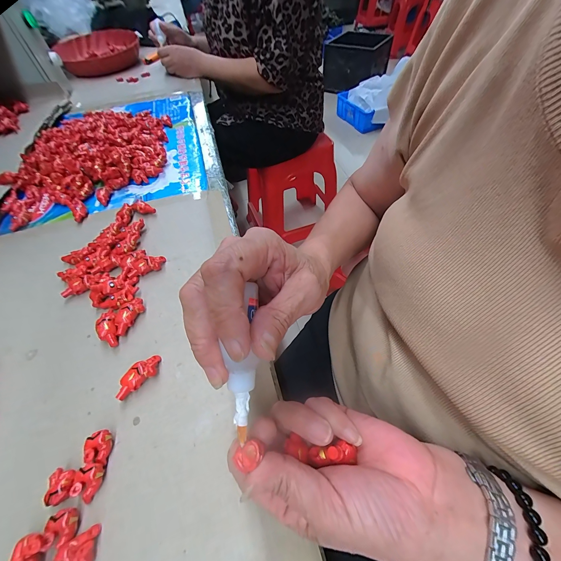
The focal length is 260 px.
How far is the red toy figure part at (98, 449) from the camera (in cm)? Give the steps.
Opposite edges: (103, 429), (104, 465)
Actual size: about 2.8 cm
Size in the image = sqrt((104 - 103)^2 + (465 - 429)^2) = 36 px
Depth = focal length * actual size / size in the image = 260 * 2.8 / 36 = 20.2 cm
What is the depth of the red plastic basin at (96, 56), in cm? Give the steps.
Opposite edges: (61, 61), (139, 41)
Actual size: about 25.0 cm
Size in the image = sqrt((139 - 61)^2 + (61 - 41)^2) = 81 px
Depth = focal length * actual size / size in the image = 260 * 25.0 / 81 = 80.2 cm
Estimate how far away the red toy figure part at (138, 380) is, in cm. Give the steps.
Opposite edges: (115, 395), (161, 360)
Actual size: about 5.0 cm
Size in the image = sqrt((161 - 115)^2 + (395 - 360)^2) = 58 px
Depth = focal length * actual size / size in the image = 260 * 5.0 / 58 = 22.4 cm
